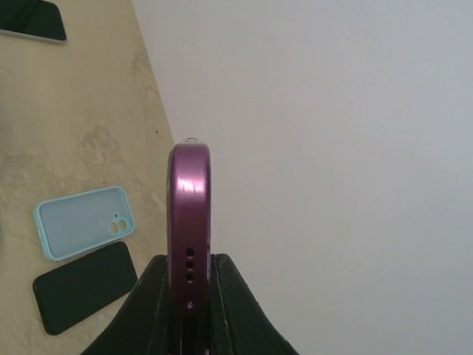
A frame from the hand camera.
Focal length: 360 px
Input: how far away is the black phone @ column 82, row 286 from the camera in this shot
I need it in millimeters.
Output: 459 mm
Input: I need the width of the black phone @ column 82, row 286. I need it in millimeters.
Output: 72 mm
